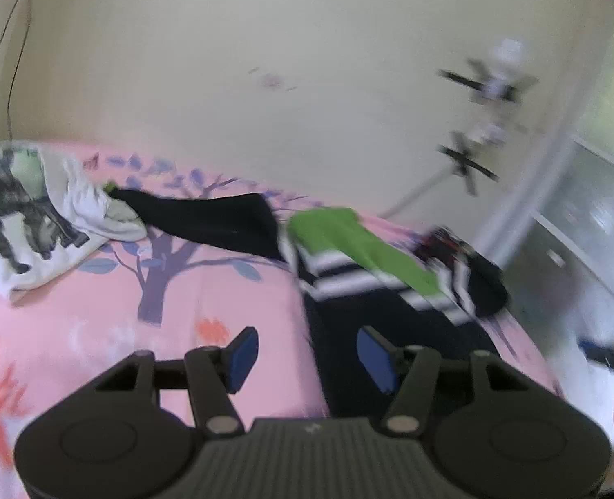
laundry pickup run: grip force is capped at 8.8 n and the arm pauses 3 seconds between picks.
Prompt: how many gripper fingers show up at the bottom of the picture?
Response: two

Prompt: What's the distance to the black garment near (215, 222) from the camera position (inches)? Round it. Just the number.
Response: 15

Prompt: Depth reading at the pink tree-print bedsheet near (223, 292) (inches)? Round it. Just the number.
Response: 12

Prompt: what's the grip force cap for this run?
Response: the grip force is capped at 8.8 n.

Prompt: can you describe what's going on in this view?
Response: a dark gripper is in front of a bed covered with a pink sheet that has a tree and leaf print. some clothes are spread over it, including a green, white and black striped one, and there's a crumpled printed cloth on the left. a pale wall is behind the bed.

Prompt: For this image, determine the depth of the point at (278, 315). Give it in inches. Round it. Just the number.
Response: 12

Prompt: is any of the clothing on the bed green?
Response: yes, part of it is

